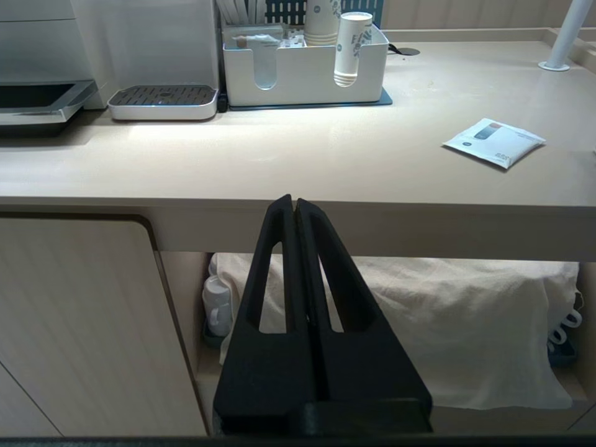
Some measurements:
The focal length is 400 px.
- How much farther off is pixel (65, 339) than pixel (567, 228) in inches? No need to be exact. Write numbers in words.
- Seven inches.
- Where along the depth axis is pixel (248, 124), counting from the camera in inches? No need to be exact. Write numbers in words.
- Twenty-seven inches.
- depth check: pixel (393, 81) vs pixel (38, 48), which is farther
- Pixel (393, 81).
- How far from the camera would you say pixel (560, 336) is in inches? No need to be exact. Write numbers in words.
- Thirty-four inches.
- Report the depth value at pixel (58, 387). Report lengths in inches. No need to be exact. Write numbers in words.
- Thirty-three inches.
